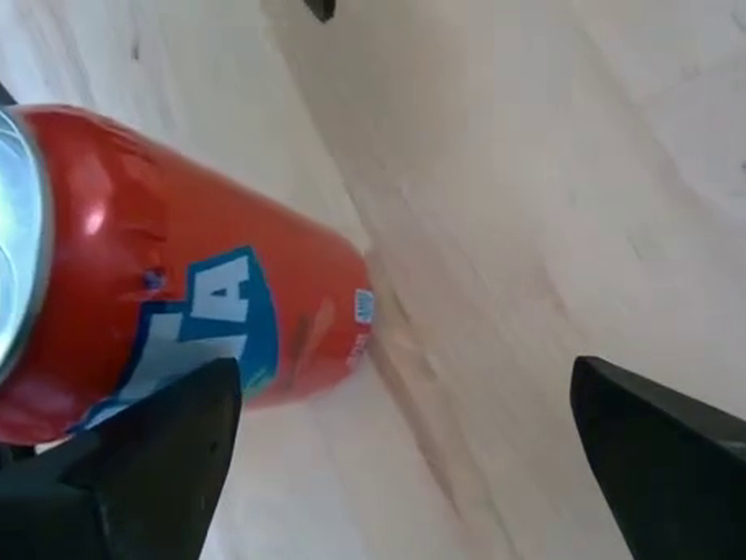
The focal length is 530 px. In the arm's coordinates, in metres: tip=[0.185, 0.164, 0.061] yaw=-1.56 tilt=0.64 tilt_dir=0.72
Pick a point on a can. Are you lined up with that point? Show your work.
Can: pixel (103, 280)
Spot straight below the gripper: (491, 372)
Gap right in the picture ≈ -0.032 m
Gap up in the picture ≈ 0.017 m
Picture right, in the arm's axes = (cos(yaw), sin(yaw)) = (cos(-1.56), sin(-1.56)) = (0.011, -1.000)
Picture up, in the arm's axes = (-sin(yaw), cos(yaw)) = (1.000, 0.011)
Move = gap right × picture right + gap up × picture up = -0.032 × (0.011, -1.000) + 0.017 × (1.000, 0.011) = (0.017, 0.032) m
New position = tip + move = (0.185, 0.164) + (0.017, 0.032) = (0.202, 0.196) m
Distance to move = √(0.017² + 0.032²) = 0.036 m
Lined up (within 0.02 m)? 0.036 ≥ 0.02, so no
